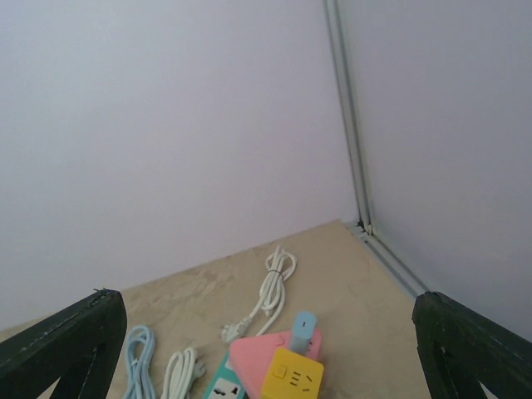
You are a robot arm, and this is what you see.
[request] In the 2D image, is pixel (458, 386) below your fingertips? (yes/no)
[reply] Yes.
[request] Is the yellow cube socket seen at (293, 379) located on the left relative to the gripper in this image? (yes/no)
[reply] no
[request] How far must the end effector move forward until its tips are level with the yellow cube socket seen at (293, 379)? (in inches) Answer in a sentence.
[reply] The approach-axis offset between the TCP and the yellow cube socket seen at (293, 379) is 6.4 in.
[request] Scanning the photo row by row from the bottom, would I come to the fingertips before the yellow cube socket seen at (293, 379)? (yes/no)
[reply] No.
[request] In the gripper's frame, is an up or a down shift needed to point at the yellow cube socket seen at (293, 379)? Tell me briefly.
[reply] Go down.
